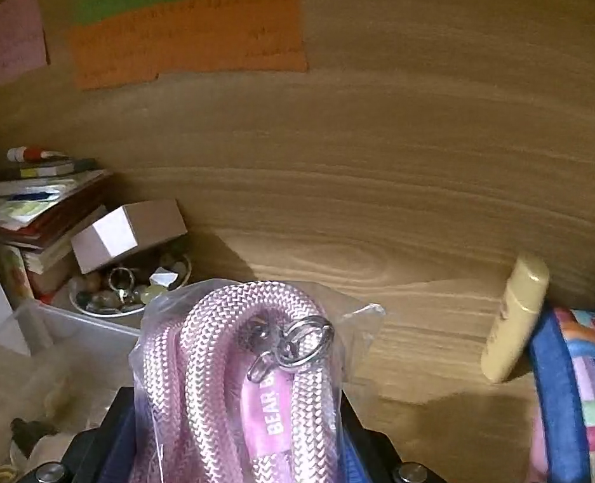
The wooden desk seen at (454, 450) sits 226 mm from the camera.
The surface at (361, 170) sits 284 mm from the camera.
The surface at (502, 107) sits 235 mm from the camera.
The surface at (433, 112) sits 251 mm from the camera.
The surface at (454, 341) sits 320 mm from the camera.
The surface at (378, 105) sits 259 mm from the camera.
